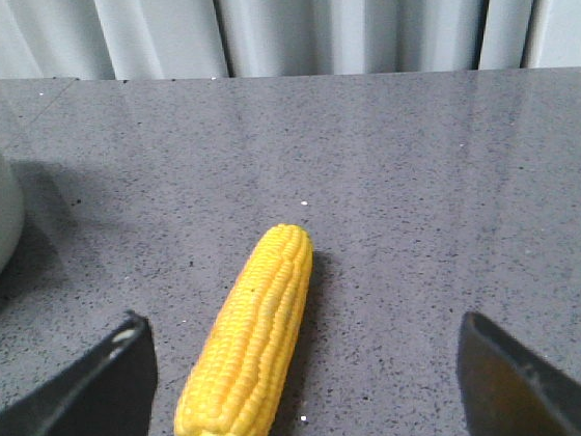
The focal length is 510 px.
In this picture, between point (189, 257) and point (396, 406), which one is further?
point (189, 257)

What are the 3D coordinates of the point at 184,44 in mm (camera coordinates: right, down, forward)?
(-131, -214, 629)

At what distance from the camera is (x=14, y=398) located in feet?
1.034

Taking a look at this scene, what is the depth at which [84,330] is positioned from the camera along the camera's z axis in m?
0.351

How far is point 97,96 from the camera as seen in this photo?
0.634 metres

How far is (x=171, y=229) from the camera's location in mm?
424

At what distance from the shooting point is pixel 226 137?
0.531 meters

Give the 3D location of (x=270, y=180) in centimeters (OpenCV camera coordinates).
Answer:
(-1.9, -3.5, 46.5)

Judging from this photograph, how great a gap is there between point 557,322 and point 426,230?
0.366ft

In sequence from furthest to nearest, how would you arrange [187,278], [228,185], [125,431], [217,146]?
[217,146] → [228,185] → [187,278] → [125,431]

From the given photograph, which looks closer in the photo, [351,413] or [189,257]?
[351,413]

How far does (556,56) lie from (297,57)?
12.04 inches

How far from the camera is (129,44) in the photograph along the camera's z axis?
2.109 feet

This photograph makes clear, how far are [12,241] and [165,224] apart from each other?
0.111 m

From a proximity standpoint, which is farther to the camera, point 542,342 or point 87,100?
point 87,100

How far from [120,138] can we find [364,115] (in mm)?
261

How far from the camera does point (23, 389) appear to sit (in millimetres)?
319

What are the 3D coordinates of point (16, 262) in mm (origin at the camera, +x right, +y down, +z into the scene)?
(-216, 35, 411)

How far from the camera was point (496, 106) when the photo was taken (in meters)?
0.523

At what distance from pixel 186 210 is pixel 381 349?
212 mm

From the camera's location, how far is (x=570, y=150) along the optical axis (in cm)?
45.3

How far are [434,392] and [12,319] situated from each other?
11.32 inches

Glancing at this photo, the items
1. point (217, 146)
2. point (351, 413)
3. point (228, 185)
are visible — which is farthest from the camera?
point (217, 146)
